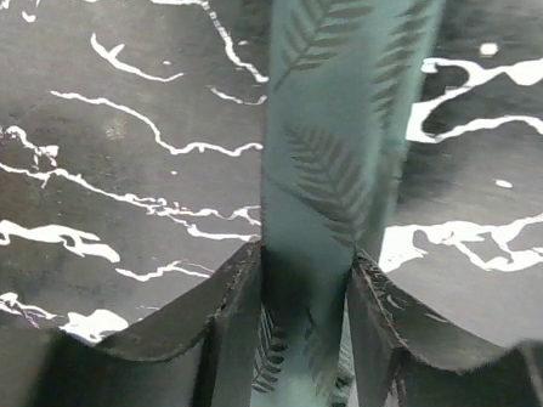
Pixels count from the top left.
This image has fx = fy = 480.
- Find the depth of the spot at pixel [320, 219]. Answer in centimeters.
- 13.2 centimetres
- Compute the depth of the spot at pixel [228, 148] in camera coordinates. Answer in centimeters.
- 14.8 centimetres
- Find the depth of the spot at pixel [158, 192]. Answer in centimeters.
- 16.6 centimetres
